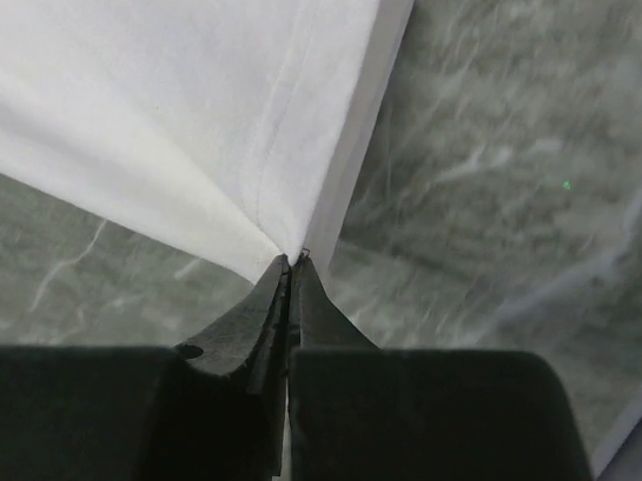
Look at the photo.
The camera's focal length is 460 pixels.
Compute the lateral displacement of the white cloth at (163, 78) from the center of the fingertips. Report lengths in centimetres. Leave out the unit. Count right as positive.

-5.6

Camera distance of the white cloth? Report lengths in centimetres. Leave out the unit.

18.9

